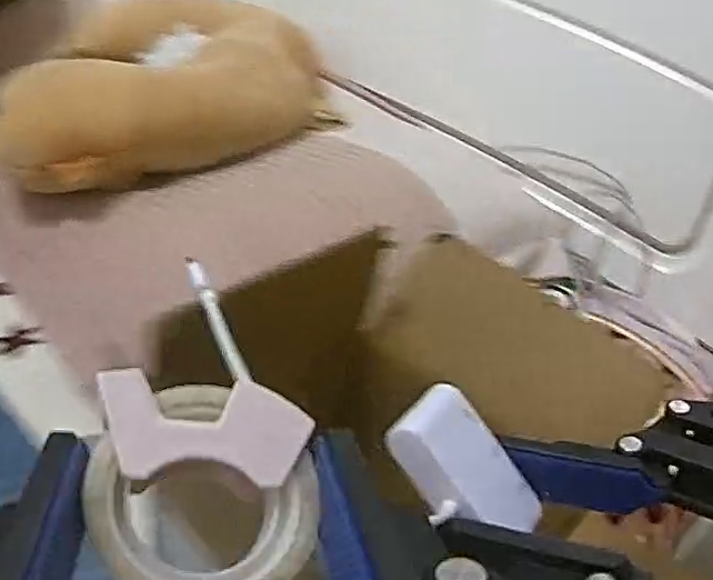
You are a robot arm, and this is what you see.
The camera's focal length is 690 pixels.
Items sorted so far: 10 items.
Operator: Which is nearer in depth, the tan plush pillow at (158, 87) or the adapter at (463, 459)?
Robot: the adapter
Operator: what is distance of the surface at (455, 210) to the camera
Give it in centimeters.
Robot: 53.3 cm
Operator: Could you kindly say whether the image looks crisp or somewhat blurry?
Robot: The image looks somewhat blurry, with soft edges and little fine detail.
Operator: Along the optical axis, what's the offset from the surface at (180, 452) to the box at (502, 331) (centimeters)?
Robot: 22.4 cm
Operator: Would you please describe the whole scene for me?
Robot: Dark and blue gripper parts are in the foreground, near a roll of tape, a pale pink notched piece and a white rounded device. Behind them is an open brown cardboard box, with a pinkish cloth surface and a tan plush item farther back. A pale wall or panel and some cables are visible on the right.
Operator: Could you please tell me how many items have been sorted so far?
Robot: So far, 10 items have been sorted.
Operator: depth of the surface at (61, 242)
Give it in centimeters.
Robot: 47.3 cm
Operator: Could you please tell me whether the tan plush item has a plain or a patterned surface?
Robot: Mostly plain
